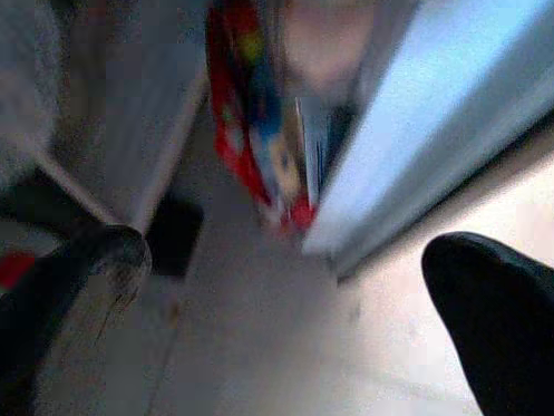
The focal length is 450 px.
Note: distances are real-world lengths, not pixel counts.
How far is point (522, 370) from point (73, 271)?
2.97 inches

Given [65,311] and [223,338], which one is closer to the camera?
[65,311]

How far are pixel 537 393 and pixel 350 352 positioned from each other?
62.8 cm

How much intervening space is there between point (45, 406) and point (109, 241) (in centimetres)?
3.3

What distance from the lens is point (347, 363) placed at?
2.185 ft

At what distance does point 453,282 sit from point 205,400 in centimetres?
61.3

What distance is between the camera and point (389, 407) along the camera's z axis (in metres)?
0.655

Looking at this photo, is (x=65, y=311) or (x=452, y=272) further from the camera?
(x=452, y=272)

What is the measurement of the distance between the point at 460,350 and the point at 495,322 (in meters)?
0.014

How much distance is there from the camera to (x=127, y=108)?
0.657 m

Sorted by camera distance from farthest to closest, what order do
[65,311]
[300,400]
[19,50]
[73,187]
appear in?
[300,400], [73,187], [19,50], [65,311]

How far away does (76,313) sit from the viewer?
0.069m

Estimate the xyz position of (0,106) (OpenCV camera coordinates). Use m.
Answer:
(-0.137, -0.050, 0.213)

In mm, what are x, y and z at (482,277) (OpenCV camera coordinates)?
(38, 13, 87)

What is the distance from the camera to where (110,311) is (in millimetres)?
84

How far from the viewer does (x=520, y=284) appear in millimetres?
77

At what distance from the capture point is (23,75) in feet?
0.737

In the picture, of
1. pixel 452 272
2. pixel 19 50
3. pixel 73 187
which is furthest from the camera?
pixel 73 187

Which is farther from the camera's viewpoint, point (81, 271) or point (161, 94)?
point (161, 94)

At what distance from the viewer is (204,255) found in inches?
27.04

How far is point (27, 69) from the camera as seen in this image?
227 mm

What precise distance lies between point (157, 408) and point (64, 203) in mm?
341

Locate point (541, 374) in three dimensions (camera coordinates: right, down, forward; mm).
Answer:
(41, 26, 72)
